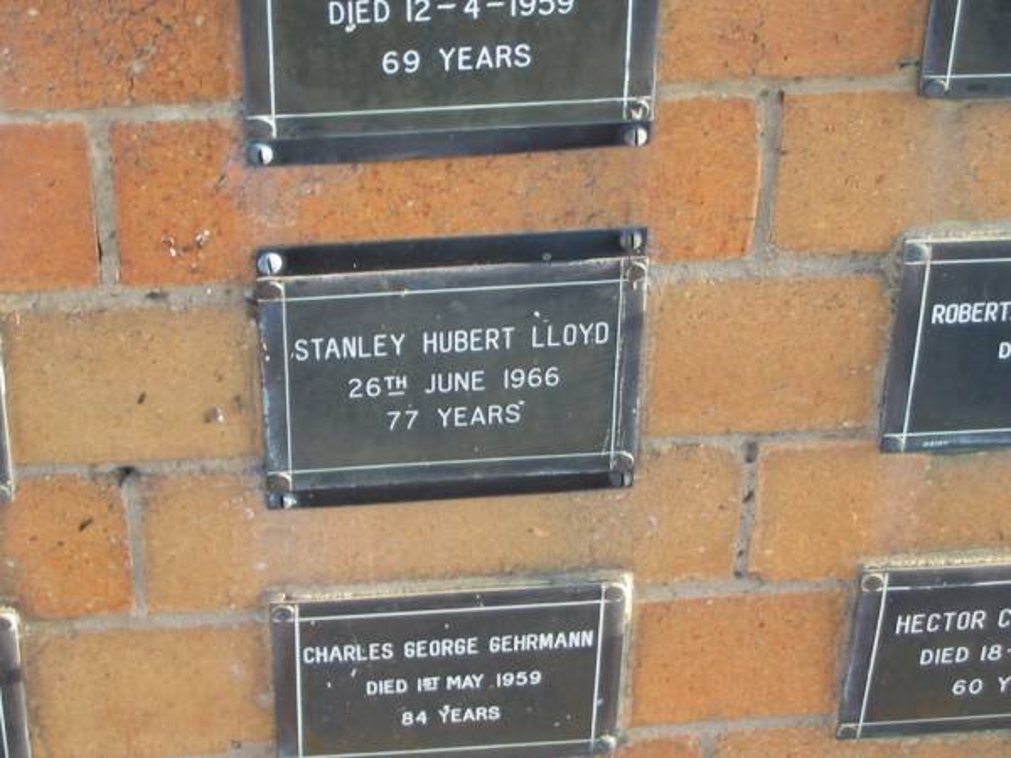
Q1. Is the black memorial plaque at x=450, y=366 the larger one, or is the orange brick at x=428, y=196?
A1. The orange brick, at its longest.

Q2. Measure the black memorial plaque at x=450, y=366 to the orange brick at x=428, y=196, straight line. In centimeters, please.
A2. Straight line: 6.2 centimetres.

